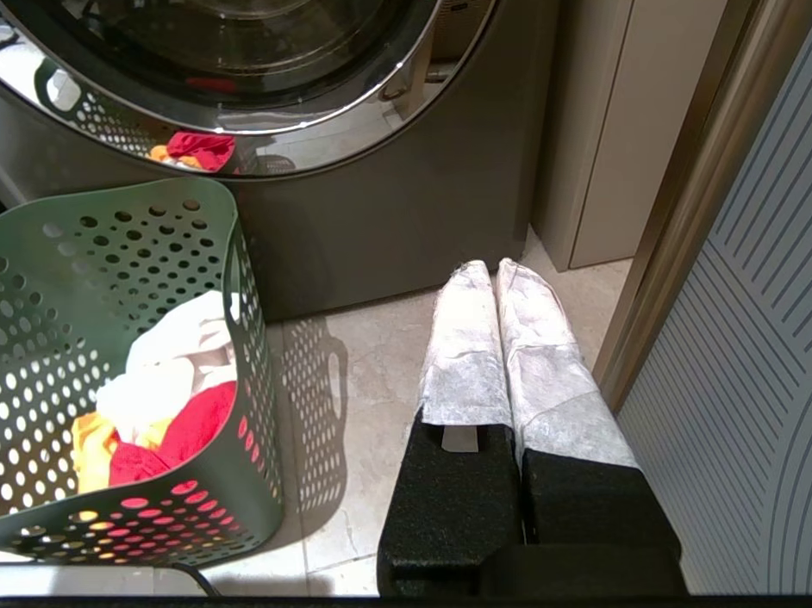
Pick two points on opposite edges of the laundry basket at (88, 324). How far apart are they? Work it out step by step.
True size ≈ 38.6 cm
Endpoints: (88, 193), (88, 562)
Size in the image = 562 - 193 = 369 px
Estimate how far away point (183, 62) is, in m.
0.55
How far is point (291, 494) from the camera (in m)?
0.69
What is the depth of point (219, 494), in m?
0.49
